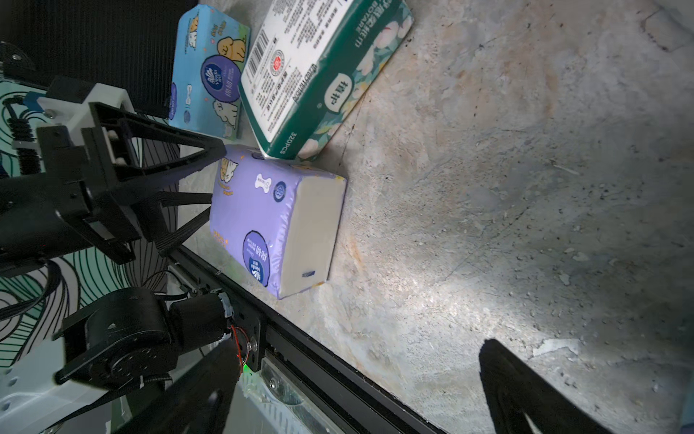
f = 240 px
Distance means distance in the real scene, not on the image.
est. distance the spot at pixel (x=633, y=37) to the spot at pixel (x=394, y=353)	22.1 cm.
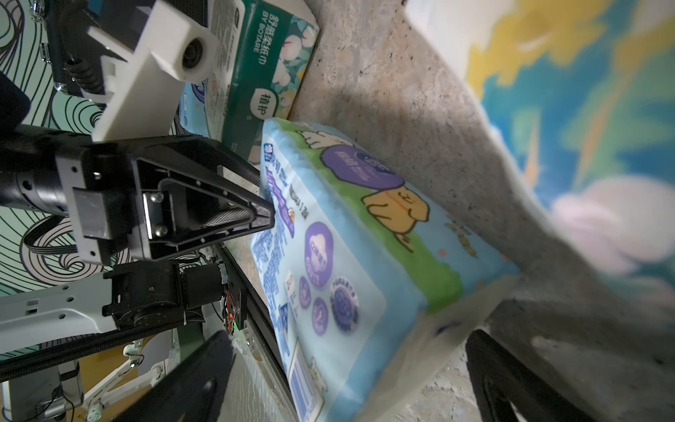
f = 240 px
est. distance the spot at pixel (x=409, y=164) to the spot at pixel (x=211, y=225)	13.5 cm.
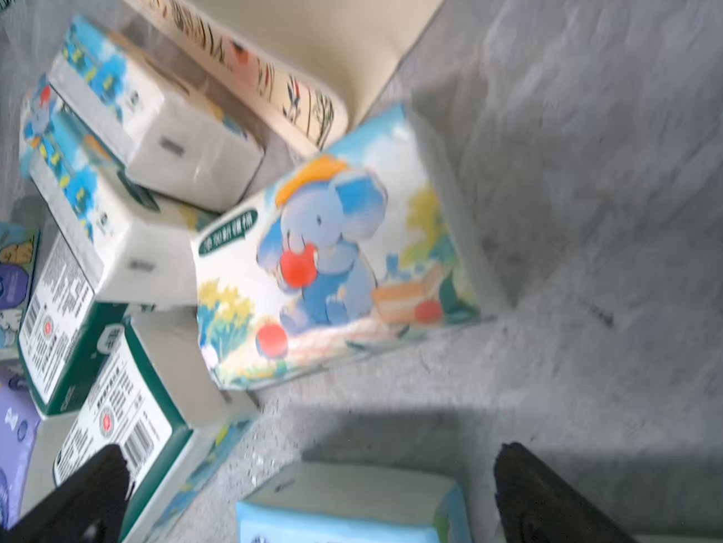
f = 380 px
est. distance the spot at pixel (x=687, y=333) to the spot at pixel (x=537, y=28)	14.1 cm.
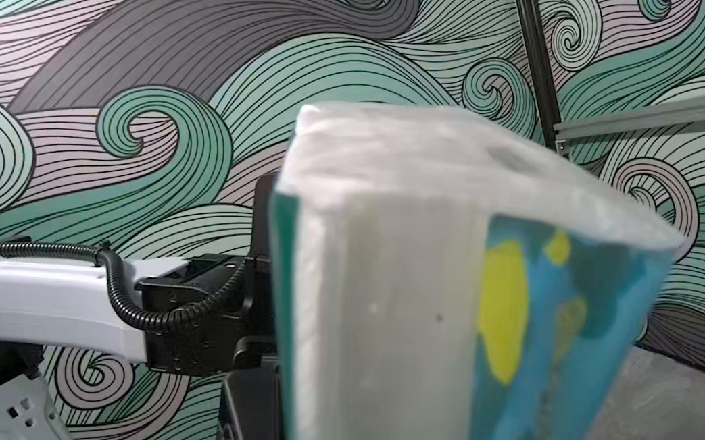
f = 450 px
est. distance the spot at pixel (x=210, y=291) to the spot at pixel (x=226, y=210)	45.4 cm.
